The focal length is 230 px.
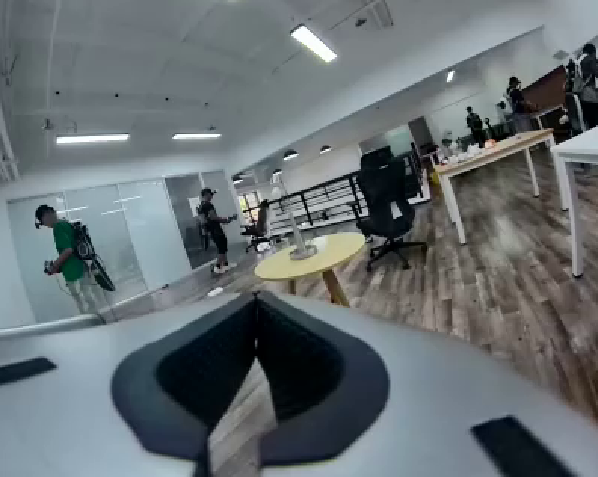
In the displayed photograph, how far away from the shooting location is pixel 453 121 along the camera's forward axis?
5.593 m

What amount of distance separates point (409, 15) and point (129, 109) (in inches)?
229.91

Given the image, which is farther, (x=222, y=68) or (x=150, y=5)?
(x=222, y=68)

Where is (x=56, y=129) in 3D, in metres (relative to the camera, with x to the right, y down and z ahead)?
(-4.609, -1.834, 2.487)

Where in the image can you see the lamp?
[299, 233]

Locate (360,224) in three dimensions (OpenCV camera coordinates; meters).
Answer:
(0.671, -0.144, 2.533)

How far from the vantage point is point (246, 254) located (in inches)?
218.55

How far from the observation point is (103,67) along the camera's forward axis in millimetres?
2009

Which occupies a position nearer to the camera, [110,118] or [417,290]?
[417,290]

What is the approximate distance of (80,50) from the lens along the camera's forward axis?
1.488m

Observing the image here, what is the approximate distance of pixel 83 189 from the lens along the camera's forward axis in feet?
10.585

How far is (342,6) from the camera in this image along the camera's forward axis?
8.398 feet

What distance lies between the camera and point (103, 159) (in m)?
3.518

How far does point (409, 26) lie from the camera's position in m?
3.003

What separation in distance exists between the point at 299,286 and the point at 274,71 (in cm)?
422.5

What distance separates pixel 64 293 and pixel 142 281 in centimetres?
157.0

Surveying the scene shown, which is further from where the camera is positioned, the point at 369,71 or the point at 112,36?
the point at 369,71

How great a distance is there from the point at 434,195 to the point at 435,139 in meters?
2.828
